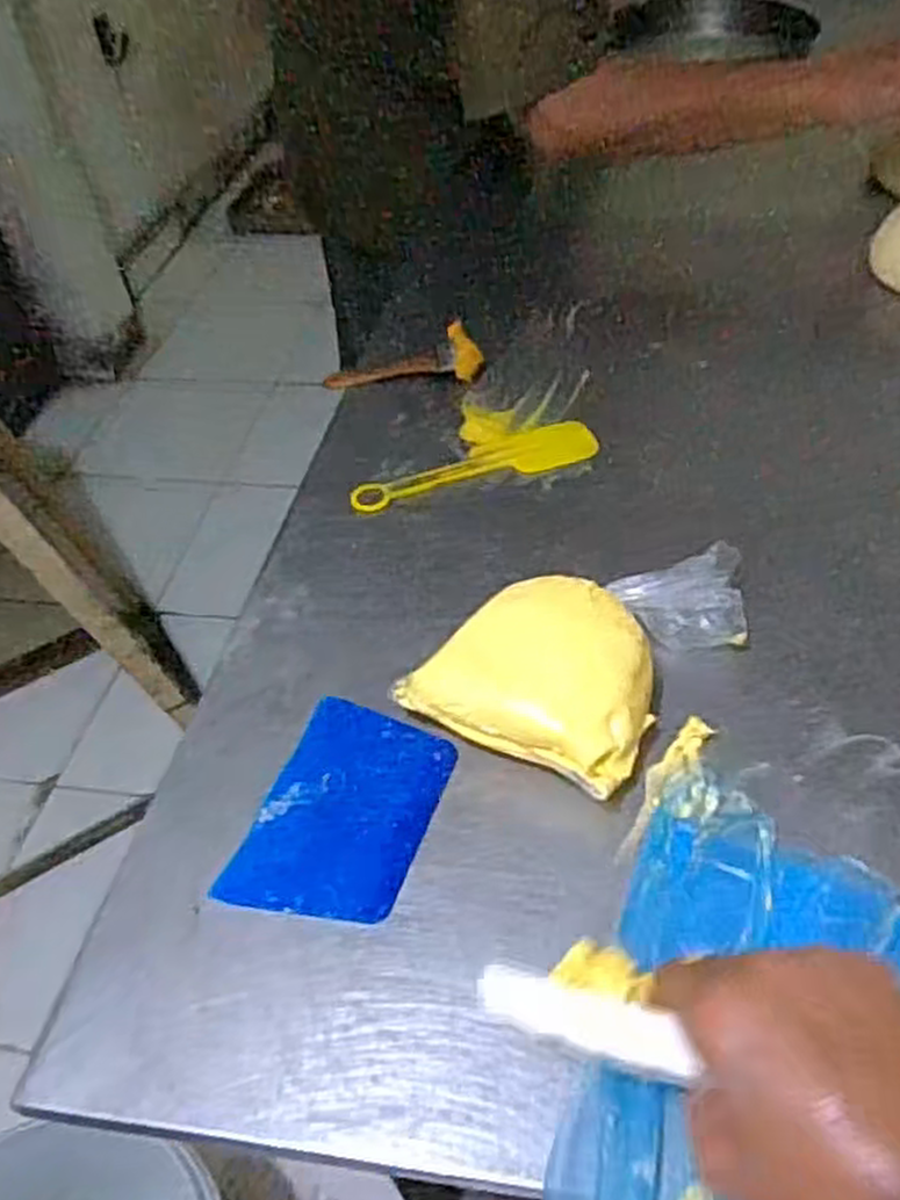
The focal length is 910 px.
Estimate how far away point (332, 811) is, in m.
0.485
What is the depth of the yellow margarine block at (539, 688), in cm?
50.9
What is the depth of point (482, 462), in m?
0.691
